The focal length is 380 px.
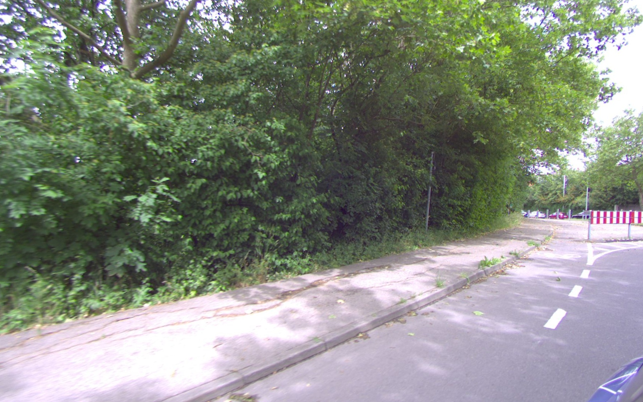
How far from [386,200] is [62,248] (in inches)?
282

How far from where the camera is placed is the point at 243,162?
6160 millimetres

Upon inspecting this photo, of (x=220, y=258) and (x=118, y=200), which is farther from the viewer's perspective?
(x=220, y=258)

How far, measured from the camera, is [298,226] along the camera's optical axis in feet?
22.9

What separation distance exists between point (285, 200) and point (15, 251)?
401cm

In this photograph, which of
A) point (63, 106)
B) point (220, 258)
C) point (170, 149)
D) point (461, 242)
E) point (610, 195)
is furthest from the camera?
point (610, 195)

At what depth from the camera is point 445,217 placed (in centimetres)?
1325

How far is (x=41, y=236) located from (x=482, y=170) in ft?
44.7

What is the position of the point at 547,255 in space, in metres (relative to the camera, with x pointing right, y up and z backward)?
(6.04, -1.41, -10.34)

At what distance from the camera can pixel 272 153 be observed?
6.38m

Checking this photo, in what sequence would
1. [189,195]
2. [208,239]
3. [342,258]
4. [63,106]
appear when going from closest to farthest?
[63,106]
[189,195]
[208,239]
[342,258]

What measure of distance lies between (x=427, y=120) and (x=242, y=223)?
316 inches

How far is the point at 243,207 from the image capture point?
651cm

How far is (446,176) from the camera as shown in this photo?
13061 millimetres

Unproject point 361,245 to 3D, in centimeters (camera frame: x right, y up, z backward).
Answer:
(104, -112, -987)

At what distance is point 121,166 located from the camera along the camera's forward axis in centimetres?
477

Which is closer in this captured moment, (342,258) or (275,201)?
(275,201)

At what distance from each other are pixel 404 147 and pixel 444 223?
282cm

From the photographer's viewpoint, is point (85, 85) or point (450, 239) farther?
point (450, 239)

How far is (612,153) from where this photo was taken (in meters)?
45.2

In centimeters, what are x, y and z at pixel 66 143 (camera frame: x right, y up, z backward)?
(-306, 67, -442)

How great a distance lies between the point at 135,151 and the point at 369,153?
591 centimetres

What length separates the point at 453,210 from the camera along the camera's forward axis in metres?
13.3
